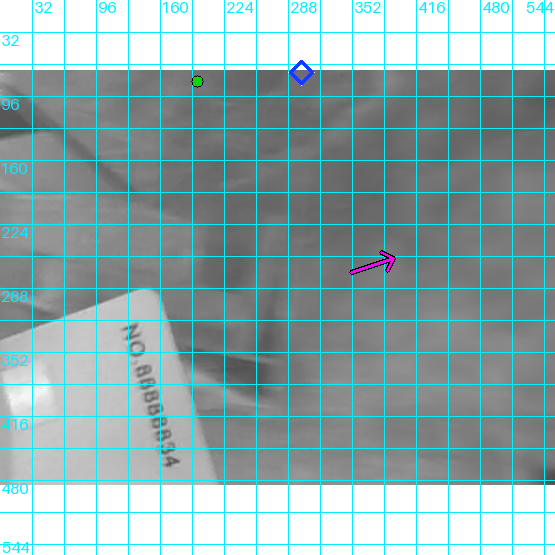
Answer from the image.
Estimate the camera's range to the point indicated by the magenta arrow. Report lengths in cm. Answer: 23.7 cm
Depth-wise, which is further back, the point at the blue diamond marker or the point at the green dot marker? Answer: the point at the green dot marker
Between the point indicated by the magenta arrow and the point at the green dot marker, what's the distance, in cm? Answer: 15.6 cm
